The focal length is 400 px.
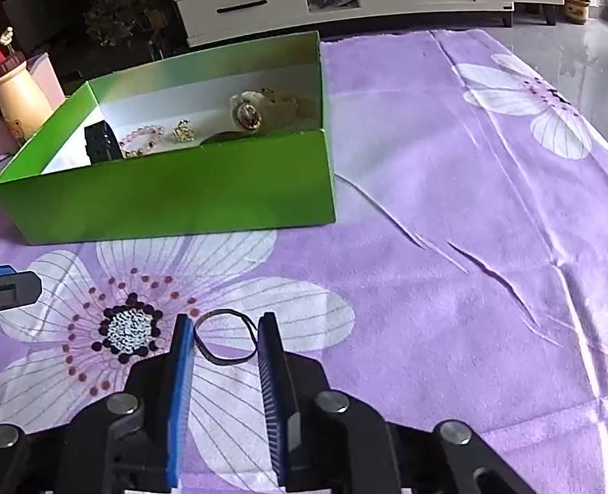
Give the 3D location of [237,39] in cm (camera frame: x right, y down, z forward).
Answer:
(-29.1, -100.4, 175.8)

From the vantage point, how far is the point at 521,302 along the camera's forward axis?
0.21 m

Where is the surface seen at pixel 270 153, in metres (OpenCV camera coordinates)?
(-0.019, -0.056, 0.236)

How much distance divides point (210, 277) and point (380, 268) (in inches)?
4.34

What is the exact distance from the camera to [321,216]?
0.27 meters

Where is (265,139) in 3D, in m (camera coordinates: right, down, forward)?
(-0.021, -0.063, 0.229)

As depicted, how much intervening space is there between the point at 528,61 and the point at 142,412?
1877mm

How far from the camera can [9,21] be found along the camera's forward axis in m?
1.92

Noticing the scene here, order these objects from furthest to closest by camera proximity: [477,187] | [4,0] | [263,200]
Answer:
[4,0] → [477,187] → [263,200]

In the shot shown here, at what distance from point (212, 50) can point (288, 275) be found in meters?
0.27

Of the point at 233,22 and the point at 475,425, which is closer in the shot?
the point at 475,425

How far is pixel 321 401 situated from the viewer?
0.08m

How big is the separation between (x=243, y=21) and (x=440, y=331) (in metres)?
1.86

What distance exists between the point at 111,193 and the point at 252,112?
0.16 meters

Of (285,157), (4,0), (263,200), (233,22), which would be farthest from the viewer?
(4,0)

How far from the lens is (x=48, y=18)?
8.285 ft

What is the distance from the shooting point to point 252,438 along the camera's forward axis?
18.3 cm

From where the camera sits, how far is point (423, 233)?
0.26 m

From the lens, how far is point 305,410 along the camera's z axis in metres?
0.08

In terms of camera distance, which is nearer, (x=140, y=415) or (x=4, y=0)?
(x=140, y=415)

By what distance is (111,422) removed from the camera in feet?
0.21

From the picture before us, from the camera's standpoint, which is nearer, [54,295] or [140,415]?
[140,415]

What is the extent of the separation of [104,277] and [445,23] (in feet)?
6.68
